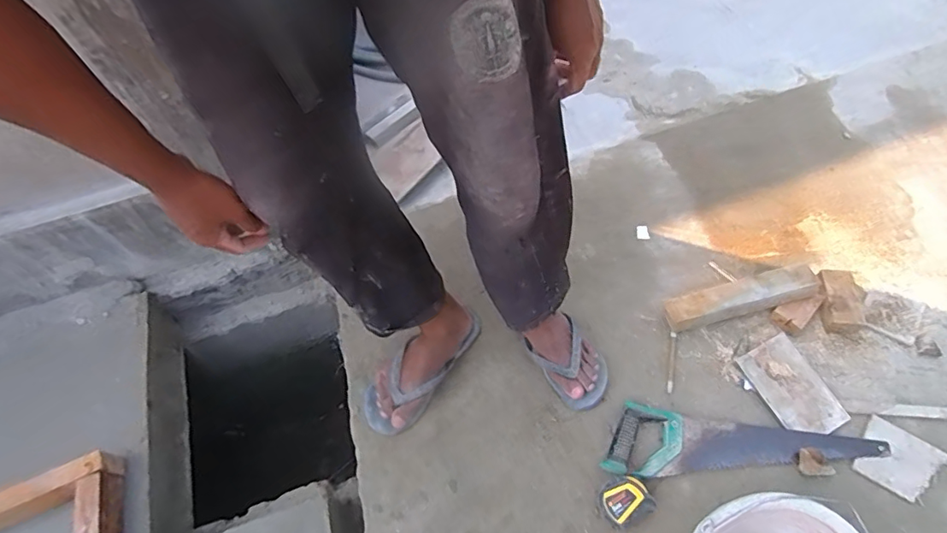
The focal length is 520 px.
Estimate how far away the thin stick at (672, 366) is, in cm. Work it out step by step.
Endpoints: (674, 331), (668, 394)
True size ≈ 11.0 cm
Apparent size = sqrt((674 - 668)^2 + (394 - 331)^2) = 63 px
Depth = focal length * true size / apparent size = 520 * 11.0 / 63 = 90.8 cm
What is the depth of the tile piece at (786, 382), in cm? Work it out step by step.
Endpoints: (760, 344), (829, 434)
True size ≈ 19.2 cm
Apparent size = sqrt((829 - 760)^2 + (434 - 344)^2) = 113 px
Depth = focal length * true size / apparent size = 520 * 19.2 / 113 = 88.4 cm
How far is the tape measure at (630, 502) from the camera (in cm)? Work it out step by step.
Endpoints: (604, 516), (647, 487)
True size ≈ 7.8 cm
Apparent size = sqrt((647 - 604)^2 + (516 - 487)^2) = 52 px
Depth = focal length * true size / apparent size = 520 * 7.8 / 52 = 78.0 cm
